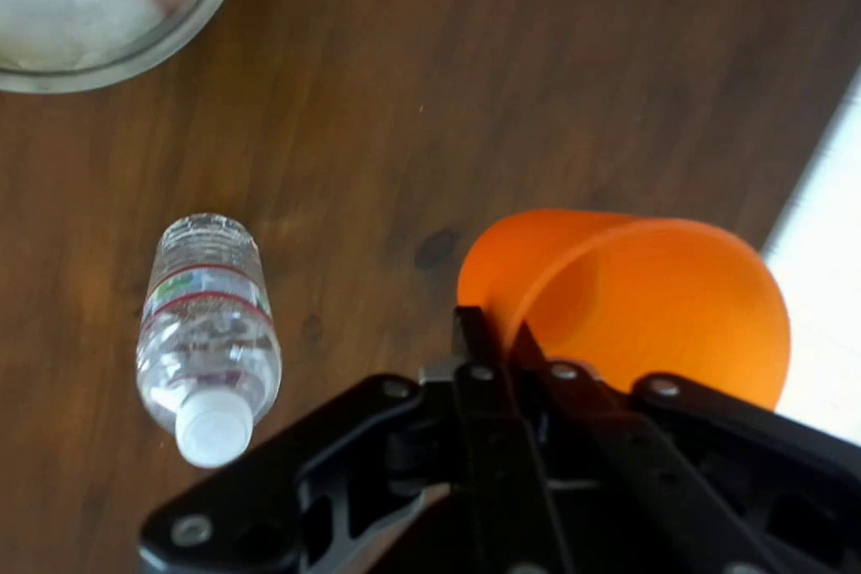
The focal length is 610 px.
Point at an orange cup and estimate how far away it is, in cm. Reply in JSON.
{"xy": [657, 300], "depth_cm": 19.1}
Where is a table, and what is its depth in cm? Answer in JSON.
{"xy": [358, 143], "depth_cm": 41.5}
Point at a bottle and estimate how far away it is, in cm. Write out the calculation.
Location: (209, 342)
Edges: (138, 340), (277, 340)
Apparent size = 277 − 138 = 139 px
Physical size ≈ 6.1 cm
Distance from the camera = focal length × physical size ÷ apparent size = 610 × 6.1 ÷ 139 = 26.8 cm
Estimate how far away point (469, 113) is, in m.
0.43
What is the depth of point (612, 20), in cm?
43.0
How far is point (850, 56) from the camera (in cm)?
49.8
